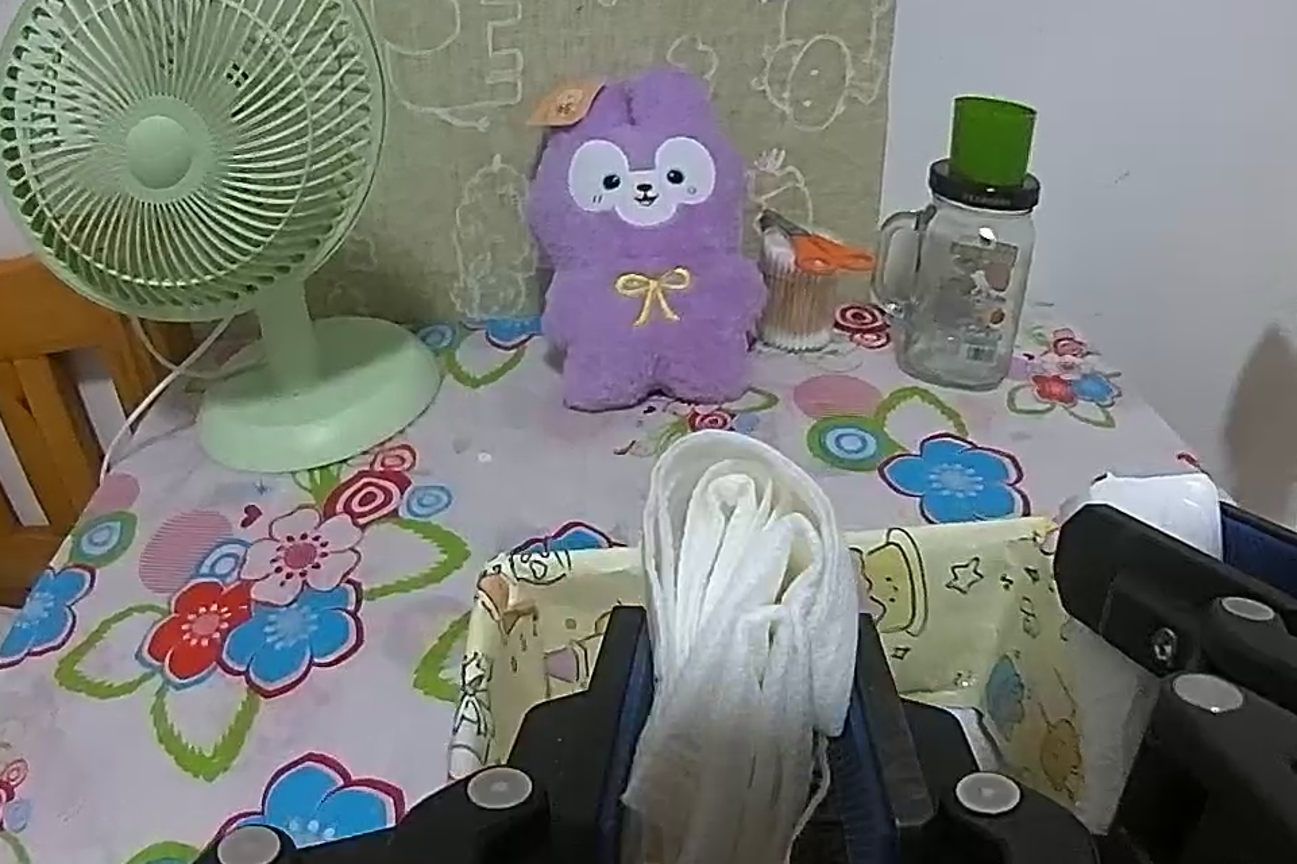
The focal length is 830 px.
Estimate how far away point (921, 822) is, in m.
0.071
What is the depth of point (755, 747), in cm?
8.5
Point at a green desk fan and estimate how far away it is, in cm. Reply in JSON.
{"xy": [188, 85], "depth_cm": 28.7}
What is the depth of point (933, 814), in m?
0.072
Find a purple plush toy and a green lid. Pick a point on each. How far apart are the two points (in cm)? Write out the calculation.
Purple plush toy: pixel (653, 299), depth ≈ 48.3 cm
Green lid: pixel (991, 134), depth ≈ 45.9 cm
Offset in the image plane ≈ 22.3 cm
Depth offset = 48.3 − 45.9 = 2.4 cm
Total distance = √(offset in the image plane² + depth offset²) = √(22.3² + 2.4²) = 22.4 cm
